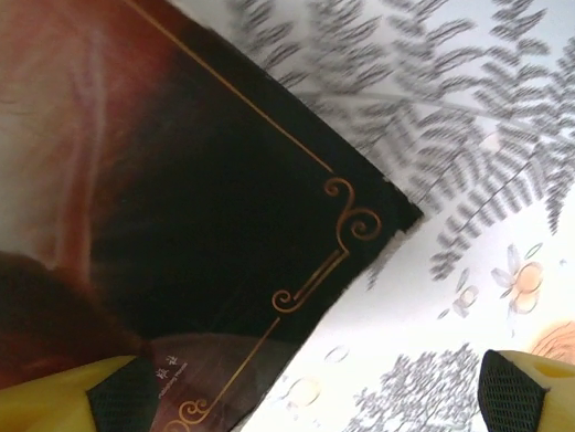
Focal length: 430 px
- pixel (501,222) distance to camera (cm): 12.8
- the book @ (171,204) distance to camera (cm): 8.6
- pixel (299,380) distance to camera (cm): 11.8
- pixel (518,282) distance to camera (cm): 13.5
- pixel (486,31) distance to camera (cm): 11.3
- pixel (33,156) distance to camera (cm): 8.0
- pixel (153,203) depth from viewpoint (cm): 8.6
- lens-to-pixel (137,231) distance (cm): 8.6
